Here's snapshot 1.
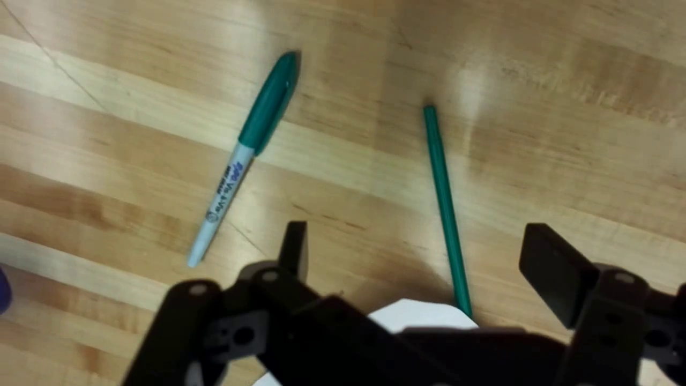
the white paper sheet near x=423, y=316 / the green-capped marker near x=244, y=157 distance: 14.2 cm
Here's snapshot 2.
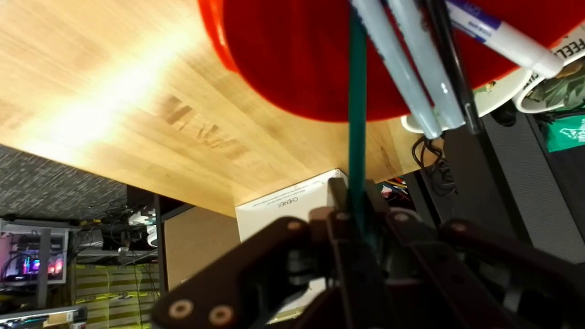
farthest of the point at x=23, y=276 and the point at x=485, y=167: the point at x=23, y=276
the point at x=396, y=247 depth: 11.5 cm
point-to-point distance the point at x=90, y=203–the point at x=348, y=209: 315.9 cm
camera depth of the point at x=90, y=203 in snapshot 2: 277.7 cm
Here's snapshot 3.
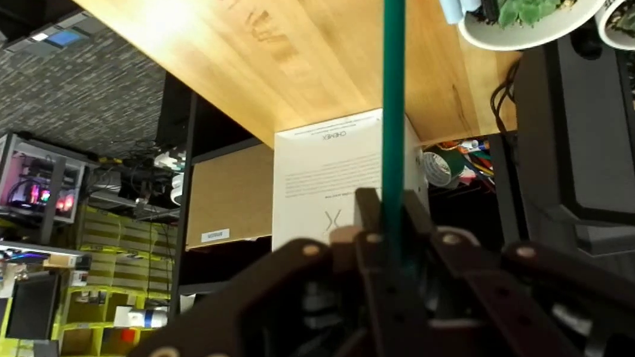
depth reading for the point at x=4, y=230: 294.6 cm
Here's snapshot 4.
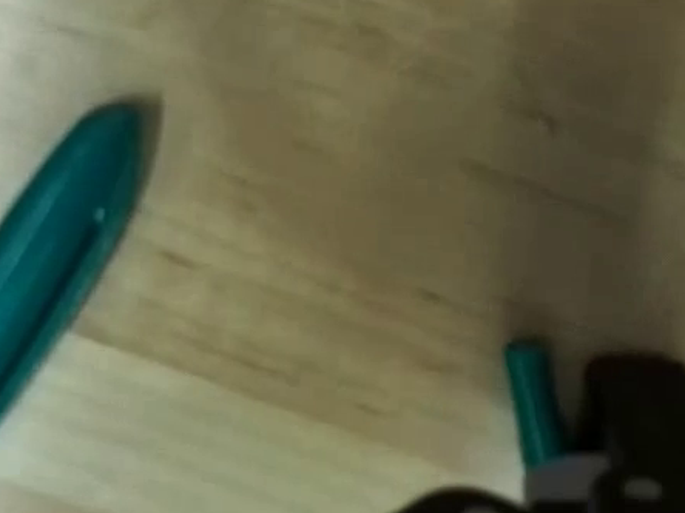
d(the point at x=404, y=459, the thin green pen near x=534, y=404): 2.3 cm
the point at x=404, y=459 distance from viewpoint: 17.0 cm
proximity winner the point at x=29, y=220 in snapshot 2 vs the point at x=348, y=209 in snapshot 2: the point at x=348, y=209 in snapshot 2
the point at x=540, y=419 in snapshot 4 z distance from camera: 15.9 cm
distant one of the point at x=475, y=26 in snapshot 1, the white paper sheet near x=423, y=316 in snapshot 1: the white paper sheet near x=423, y=316 in snapshot 1
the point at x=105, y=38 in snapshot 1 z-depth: 20.9 cm
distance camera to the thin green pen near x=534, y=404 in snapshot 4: 16.0 cm
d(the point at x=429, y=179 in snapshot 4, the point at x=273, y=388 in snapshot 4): 3.9 cm
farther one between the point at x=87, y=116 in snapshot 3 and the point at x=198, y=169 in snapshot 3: the point at x=87, y=116 in snapshot 3
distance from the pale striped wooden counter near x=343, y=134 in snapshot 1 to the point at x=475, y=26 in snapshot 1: 8.2 cm
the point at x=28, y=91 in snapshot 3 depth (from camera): 242.4 cm
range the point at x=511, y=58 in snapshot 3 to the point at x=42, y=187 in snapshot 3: 335.9 cm
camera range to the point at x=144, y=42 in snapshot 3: 37.7 cm
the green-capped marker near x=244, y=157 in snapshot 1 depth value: 21.3 cm
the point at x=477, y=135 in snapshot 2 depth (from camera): 24.7 cm
